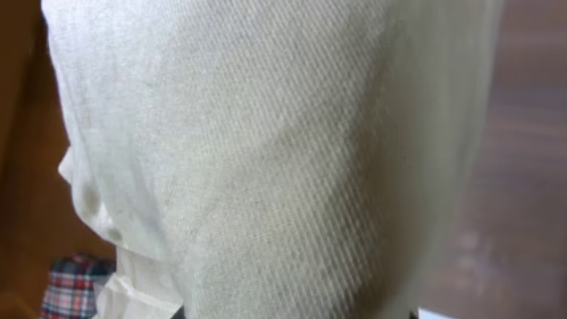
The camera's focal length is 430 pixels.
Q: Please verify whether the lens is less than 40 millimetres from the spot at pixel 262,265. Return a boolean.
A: false
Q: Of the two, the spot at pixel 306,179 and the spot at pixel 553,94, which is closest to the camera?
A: the spot at pixel 306,179
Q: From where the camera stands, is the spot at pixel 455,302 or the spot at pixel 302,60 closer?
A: the spot at pixel 302,60
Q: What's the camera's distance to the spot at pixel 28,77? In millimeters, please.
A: 684 millimetres
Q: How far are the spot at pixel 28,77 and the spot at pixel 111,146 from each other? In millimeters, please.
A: 695 millimetres
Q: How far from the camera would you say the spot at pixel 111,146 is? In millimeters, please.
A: 102 millimetres
